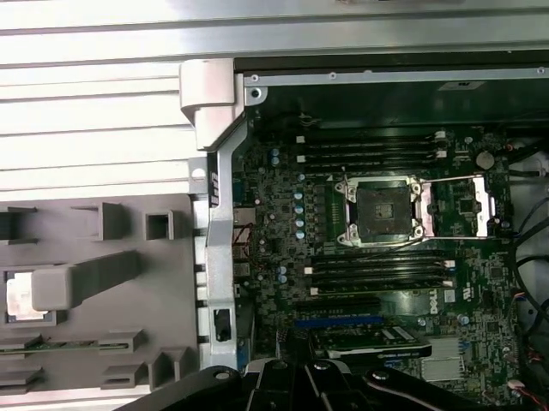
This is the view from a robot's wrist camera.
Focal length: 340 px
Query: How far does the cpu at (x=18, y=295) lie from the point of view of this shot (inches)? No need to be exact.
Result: 14
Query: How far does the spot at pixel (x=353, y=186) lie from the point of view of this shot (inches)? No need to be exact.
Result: 14
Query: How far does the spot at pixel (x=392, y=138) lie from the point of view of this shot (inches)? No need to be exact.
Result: 14
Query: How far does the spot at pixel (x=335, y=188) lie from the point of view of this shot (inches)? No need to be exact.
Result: 14
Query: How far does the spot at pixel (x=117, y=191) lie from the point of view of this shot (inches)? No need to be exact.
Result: 15
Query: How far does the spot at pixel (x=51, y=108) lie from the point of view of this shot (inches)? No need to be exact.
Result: 15
